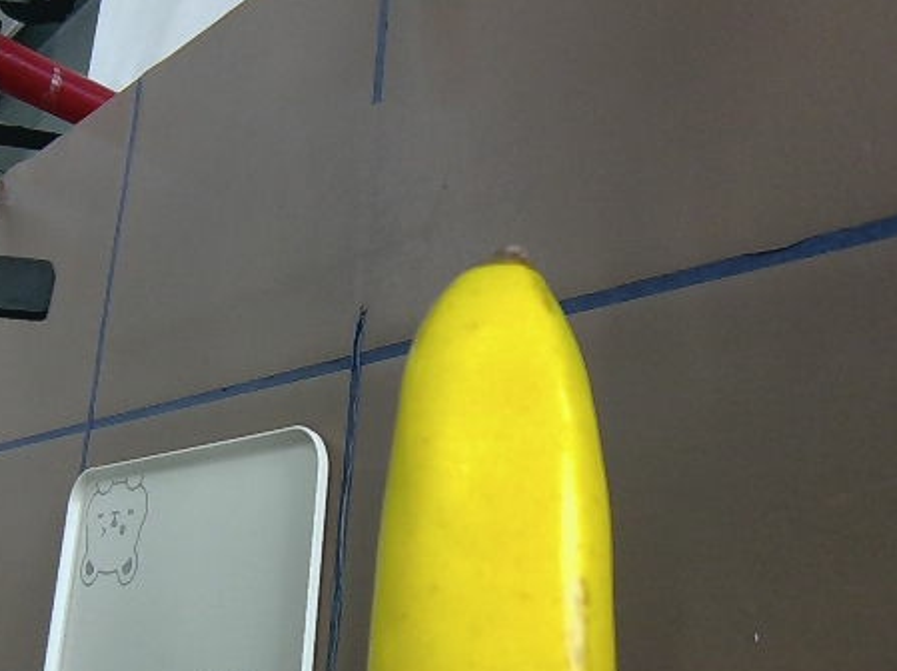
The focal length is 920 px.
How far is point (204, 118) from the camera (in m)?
0.900
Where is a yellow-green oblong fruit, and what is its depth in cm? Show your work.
Location: (492, 620)
Edges: (376, 585), (612, 585)
Span in pixels = 612 - 376 = 236 px
Physical span ≈ 3.3 cm
Distance from the camera = focal length × physical span / span in pixels = 920 × 3.3 / 236 = 12.9 cm
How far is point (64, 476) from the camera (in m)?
0.950
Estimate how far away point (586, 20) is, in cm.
57.1
